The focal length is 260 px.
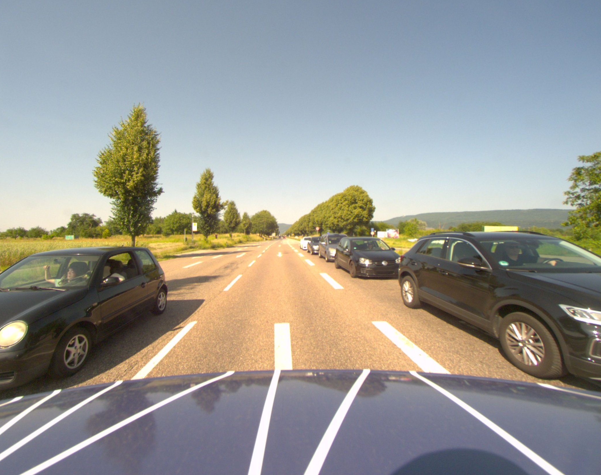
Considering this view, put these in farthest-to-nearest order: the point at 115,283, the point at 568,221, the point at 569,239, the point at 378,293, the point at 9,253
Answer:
1. the point at 568,221
2. the point at 569,239
3. the point at 9,253
4. the point at 378,293
5. the point at 115,283

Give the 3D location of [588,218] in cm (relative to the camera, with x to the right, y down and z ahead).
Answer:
(2469, -167, 2502)

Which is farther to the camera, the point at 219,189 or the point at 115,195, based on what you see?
the point at 219,189

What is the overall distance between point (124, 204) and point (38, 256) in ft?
21.2

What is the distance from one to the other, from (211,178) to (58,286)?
36.1 m

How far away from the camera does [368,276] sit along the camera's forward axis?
8.84m

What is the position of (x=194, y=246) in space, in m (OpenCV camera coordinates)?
(-13.04, 1.05, 31.19)

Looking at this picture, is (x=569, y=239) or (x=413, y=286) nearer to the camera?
(x=413, y=286)

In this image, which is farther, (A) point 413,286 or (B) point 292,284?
(B) point 292,284

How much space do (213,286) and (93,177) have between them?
1454 cm

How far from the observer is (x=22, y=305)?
2866mm

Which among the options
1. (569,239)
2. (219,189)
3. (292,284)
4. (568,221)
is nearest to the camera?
(292,284)

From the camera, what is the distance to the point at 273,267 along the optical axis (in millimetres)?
13685

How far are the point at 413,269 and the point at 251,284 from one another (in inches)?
211

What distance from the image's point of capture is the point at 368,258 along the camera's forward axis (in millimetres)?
9265

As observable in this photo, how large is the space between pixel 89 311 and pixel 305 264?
12143mm

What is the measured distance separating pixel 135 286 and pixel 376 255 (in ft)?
24.8

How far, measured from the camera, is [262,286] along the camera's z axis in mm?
8668

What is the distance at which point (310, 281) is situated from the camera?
945 cm

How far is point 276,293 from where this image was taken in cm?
756

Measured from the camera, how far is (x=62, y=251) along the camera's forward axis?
59.4 feet

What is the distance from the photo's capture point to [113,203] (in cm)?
1687

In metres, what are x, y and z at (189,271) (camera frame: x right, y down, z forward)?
(-5.49, 1.67, 12.59)
